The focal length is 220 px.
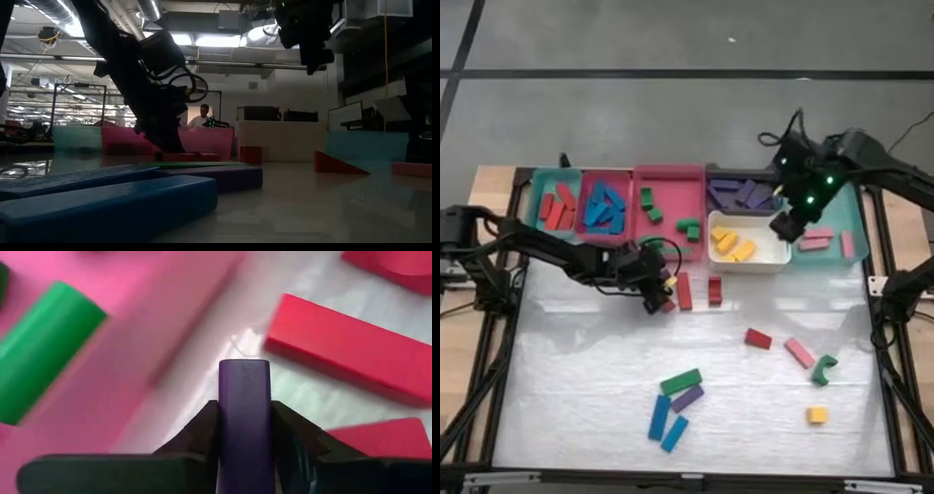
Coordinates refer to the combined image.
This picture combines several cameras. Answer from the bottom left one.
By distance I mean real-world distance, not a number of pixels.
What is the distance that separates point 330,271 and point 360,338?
56mm

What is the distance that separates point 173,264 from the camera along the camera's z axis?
135mm

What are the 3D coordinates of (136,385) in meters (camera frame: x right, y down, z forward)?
(-0.042, 0.006, 0.113)

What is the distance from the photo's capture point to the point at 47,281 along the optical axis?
0.132m

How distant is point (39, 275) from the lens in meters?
0.132

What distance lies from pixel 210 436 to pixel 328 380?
0.081 m

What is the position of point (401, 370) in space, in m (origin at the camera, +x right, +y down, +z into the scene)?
(0.090, -0.002, 0.106)

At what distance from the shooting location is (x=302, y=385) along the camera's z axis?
11.8cm

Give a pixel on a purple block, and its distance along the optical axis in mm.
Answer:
(244, 419), 90 mm

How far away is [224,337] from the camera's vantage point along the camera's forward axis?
0.125 meters

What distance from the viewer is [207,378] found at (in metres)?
0.118

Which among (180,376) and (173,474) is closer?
(173,474)

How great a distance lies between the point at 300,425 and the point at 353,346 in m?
0.059

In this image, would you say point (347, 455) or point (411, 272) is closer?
point (347, 455)

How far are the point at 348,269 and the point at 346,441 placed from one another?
0.361ft

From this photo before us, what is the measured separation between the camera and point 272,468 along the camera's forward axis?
0.087m

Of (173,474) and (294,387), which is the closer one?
(173,474)

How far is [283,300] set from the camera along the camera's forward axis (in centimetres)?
11.4
